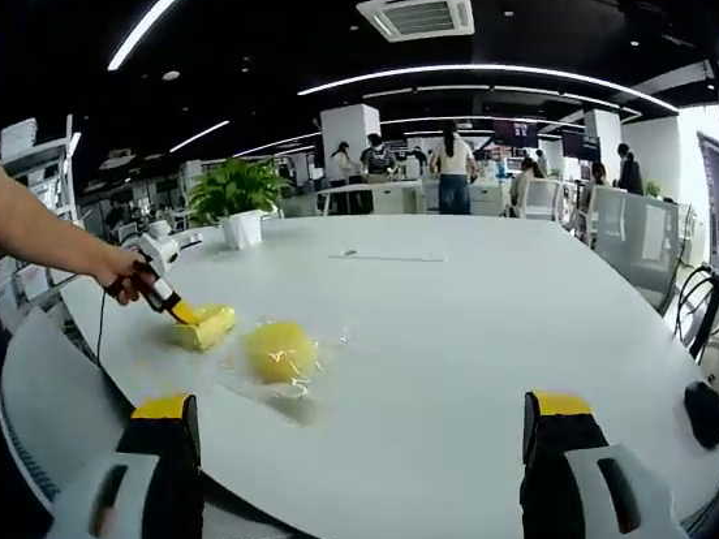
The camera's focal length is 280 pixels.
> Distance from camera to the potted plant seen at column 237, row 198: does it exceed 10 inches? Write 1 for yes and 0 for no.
1
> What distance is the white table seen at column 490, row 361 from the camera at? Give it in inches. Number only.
10.9
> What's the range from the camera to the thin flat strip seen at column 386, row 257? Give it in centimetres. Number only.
67.5
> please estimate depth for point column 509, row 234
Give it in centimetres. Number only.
80.5
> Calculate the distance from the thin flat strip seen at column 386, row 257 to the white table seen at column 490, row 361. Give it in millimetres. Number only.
429
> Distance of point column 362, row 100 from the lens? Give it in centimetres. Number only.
463.2
